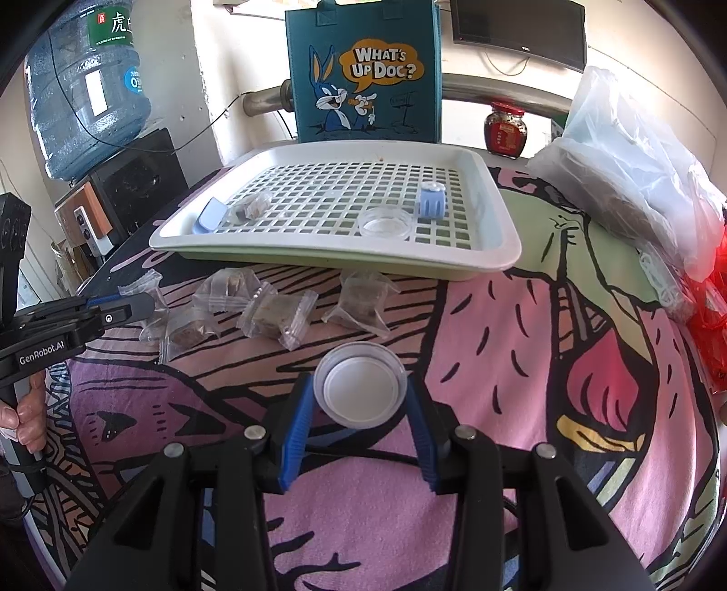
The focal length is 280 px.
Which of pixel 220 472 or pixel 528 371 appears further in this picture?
pixel 528 371

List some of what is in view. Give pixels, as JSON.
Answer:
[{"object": "clear round lidded cup", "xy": [361, 384]}]

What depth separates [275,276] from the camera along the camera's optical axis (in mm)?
206

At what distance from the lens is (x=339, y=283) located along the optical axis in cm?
19.4

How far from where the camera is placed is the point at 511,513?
0.297ft

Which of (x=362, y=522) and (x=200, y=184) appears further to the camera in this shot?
(x=200, y=184)

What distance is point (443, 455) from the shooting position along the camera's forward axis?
0.071 m

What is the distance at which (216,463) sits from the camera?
0.223ft

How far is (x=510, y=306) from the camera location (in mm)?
166

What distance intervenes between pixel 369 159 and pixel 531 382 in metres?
0.326

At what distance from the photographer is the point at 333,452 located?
0.383ft

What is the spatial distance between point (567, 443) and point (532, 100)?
0.570 meters

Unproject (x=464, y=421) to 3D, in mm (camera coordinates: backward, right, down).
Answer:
(-121, 51, 56)

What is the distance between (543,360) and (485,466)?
0.347 feet

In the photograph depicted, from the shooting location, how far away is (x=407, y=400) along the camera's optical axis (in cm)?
11.1

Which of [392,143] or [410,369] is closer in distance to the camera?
[410,369]

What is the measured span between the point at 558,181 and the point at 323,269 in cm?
33.5

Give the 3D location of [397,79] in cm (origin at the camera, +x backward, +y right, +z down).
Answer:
(-33.9, 6.0, -36.9)
